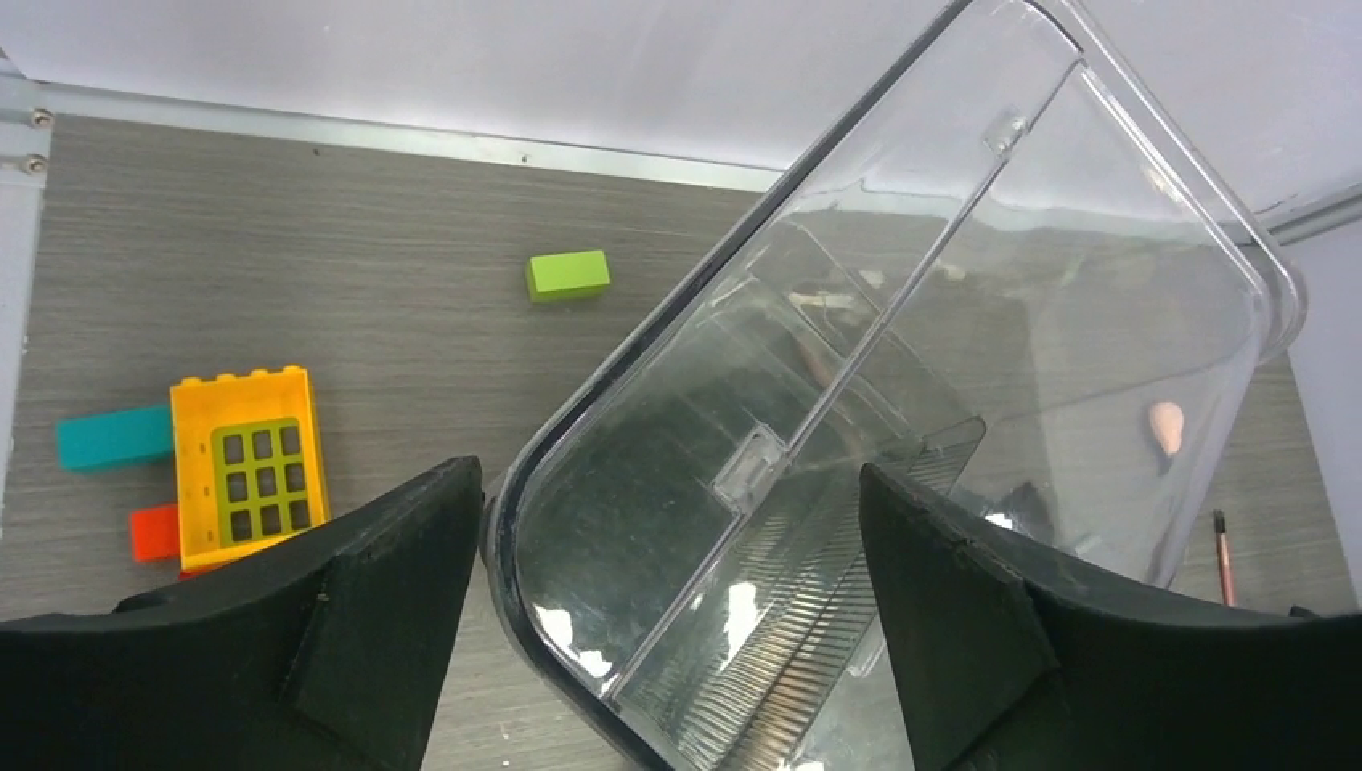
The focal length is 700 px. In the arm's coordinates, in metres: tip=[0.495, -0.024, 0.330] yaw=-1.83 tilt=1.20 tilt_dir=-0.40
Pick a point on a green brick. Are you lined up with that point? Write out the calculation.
Green brick: pixel (564, 277)
Where the gripper would land if lowered straight down: (501, 559)
Error right in the picture ~ 0.023 m
Error up in the picture ~ 0.178 m
Picture right, in the arm's axes = (cos(yaw), sin(yaw)) = (cos(-1.83), sin(-1.83)) = (-0.256, -0.967)
Picture up, in the arm's axes = (-sin(yaw), cos(yaw)) = (0.967, -0.256)
Move = error right * picture right + error up * picture up = 0.023 * (-0.256, -0.967) + 0.178 * (0.967, -0.256) = (0.166, -0.068) m
Goal = tip + move = (0.495, -0.024) + (0.166, -0.068) = (0.661, -0.092) m
Distance to move = sqrt(0.166**2 + (-0.068)**2) = 0.179 m
Lined up (within 0.02 m)? 0.179 >= 0.02, so no
